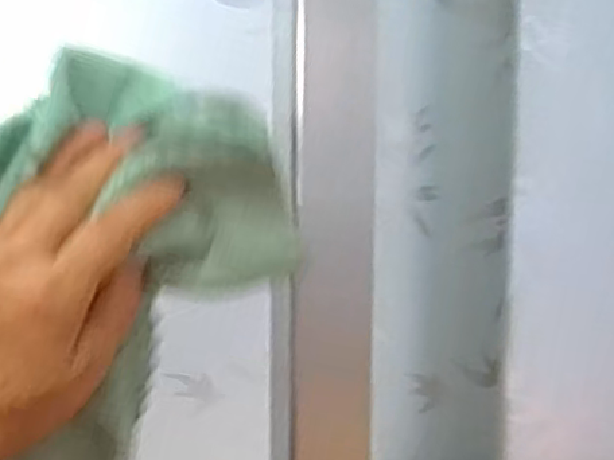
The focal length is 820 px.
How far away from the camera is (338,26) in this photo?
435mm

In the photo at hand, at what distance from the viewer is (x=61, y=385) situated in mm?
344

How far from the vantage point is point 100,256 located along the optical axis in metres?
0.353

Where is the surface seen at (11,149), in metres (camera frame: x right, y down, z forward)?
(-0.133, -0.037, 0.383)

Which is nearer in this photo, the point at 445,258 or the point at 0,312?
the point at 0,312

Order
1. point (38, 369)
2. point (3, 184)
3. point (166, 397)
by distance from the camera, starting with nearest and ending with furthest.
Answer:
point (38, 369) → point (3, 184) → point (166, 397)

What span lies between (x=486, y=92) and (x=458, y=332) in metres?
0.141

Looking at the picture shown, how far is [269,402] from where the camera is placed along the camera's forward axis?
45.4cm

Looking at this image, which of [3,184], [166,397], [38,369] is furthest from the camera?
[166,397]

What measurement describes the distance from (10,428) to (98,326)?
0.054 meters

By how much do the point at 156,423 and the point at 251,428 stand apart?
50 millimetres

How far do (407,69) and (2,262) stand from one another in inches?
8.99

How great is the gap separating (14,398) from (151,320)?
0.299ft

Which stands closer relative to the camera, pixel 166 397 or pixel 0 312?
pixel 0 312

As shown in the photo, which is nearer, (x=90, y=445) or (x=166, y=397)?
(x=90, y=445)

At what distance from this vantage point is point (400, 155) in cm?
44.7

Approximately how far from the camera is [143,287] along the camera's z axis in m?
0.391

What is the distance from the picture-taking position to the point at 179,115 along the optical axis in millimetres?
383

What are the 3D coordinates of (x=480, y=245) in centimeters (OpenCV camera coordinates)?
(10.2, 0.9, 47.8)

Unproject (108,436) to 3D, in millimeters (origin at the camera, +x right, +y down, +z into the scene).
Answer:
(-91, 96, 390)

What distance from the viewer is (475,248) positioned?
47.7 centimetres

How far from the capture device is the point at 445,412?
47.4cm

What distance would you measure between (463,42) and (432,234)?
0.363 ft
